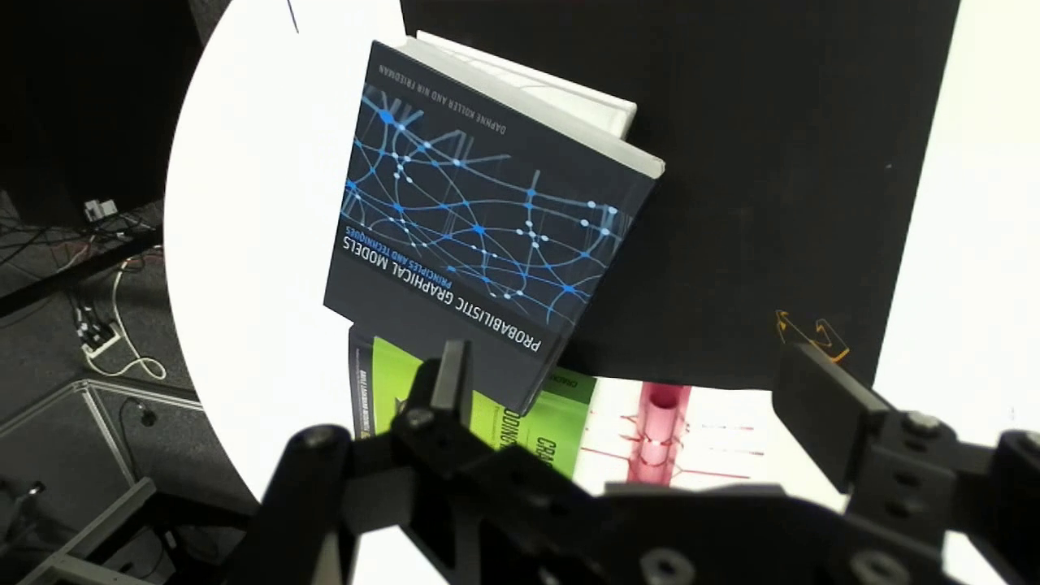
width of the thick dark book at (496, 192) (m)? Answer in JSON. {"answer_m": 0.208}
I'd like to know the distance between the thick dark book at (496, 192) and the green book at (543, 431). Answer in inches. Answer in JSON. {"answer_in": 9.9}
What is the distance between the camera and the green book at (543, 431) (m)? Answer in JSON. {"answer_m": 0.532}
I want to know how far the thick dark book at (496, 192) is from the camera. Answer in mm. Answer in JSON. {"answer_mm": 390}
